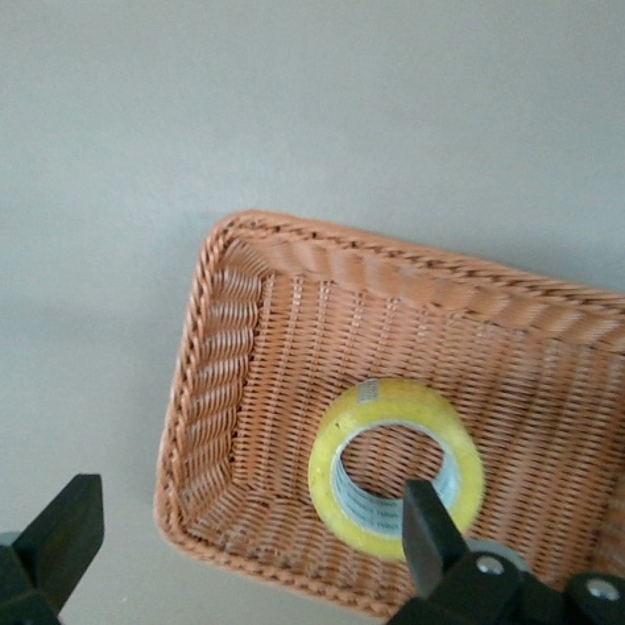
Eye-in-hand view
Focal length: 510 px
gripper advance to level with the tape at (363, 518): 181 mm
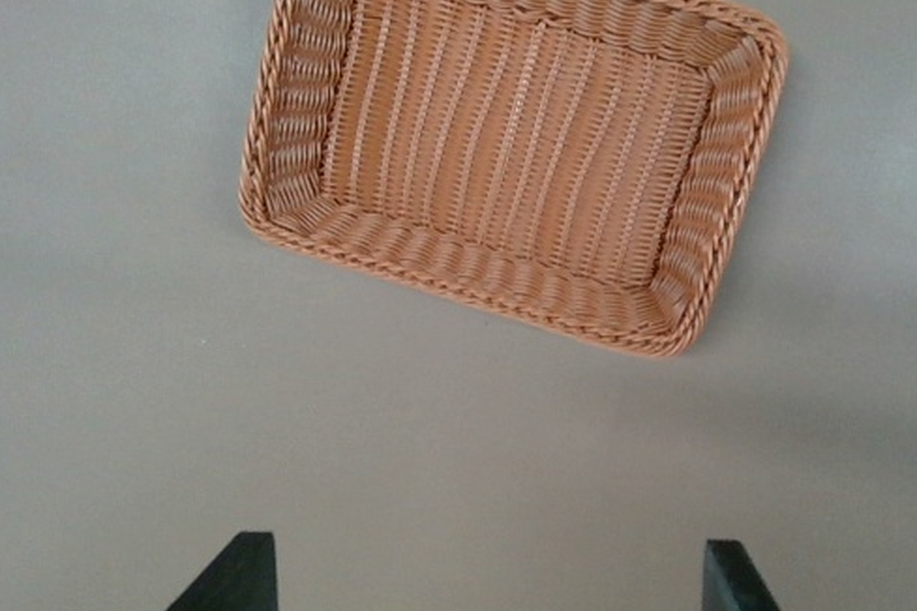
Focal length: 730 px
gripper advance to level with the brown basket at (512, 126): 403 mm
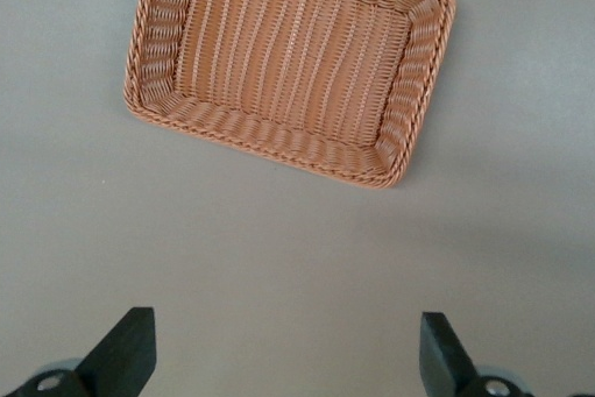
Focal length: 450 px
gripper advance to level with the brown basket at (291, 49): 415 mm
